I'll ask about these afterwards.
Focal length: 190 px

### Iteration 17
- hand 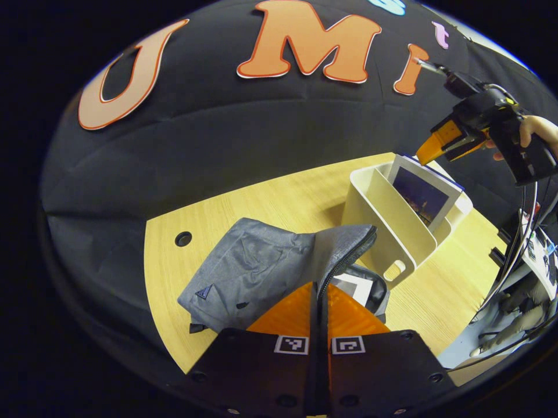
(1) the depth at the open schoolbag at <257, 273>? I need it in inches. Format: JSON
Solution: {"value_in": 14.6}
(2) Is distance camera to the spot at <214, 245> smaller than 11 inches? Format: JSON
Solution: {"value": false}
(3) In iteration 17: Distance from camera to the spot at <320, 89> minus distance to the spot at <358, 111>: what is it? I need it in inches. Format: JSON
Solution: {"value_in": -4.5}

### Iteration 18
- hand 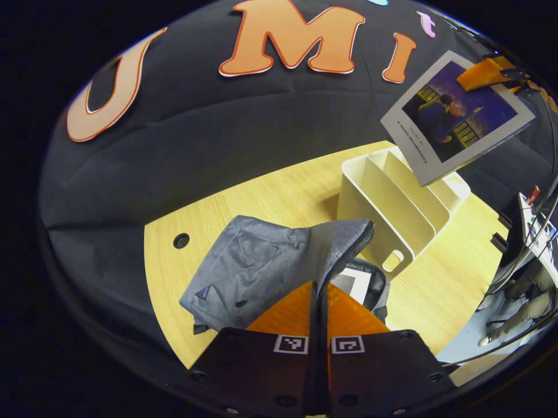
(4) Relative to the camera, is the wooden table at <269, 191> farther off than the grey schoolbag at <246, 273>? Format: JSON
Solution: {"value": true}
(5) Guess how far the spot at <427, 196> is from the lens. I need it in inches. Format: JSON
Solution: {"value_in": 13.3}
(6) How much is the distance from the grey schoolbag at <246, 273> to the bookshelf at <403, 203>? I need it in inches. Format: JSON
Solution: {"value_in": 14.8}
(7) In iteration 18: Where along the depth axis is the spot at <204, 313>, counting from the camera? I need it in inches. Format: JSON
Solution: {"value_in": 12.2}
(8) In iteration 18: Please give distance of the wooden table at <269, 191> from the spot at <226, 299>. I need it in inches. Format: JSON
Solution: {"value_in": 15.3}
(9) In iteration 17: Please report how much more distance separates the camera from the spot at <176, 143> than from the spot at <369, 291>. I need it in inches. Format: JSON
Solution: {"value_in": 3.0}
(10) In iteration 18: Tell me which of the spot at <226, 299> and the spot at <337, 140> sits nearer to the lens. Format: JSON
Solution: {"value": "spot at <226, 299>"}
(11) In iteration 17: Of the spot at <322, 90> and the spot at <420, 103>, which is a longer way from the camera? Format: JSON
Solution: {"value": "spot at <420, 103>"}
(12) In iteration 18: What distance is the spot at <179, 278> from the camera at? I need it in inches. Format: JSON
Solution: {"value_in": 16.0}
